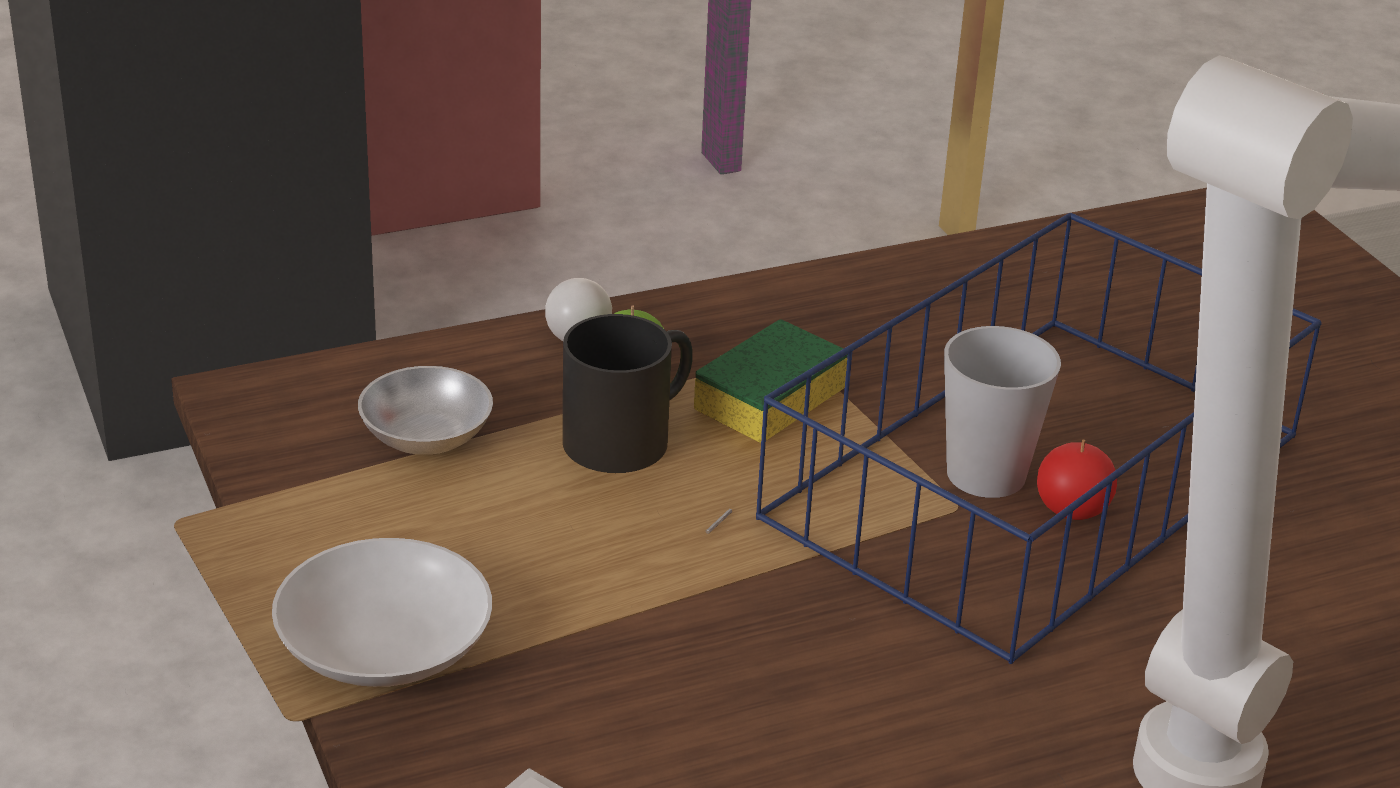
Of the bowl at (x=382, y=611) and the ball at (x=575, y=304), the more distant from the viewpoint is the ball.
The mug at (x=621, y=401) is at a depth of 1.74 meters.
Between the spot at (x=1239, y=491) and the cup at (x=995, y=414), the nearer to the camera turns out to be the spot at (x=1239, y=491).
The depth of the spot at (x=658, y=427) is 1.77 meters.
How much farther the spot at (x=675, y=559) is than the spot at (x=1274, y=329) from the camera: 0.45 meters.
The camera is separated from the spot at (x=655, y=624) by 1.63 meters.
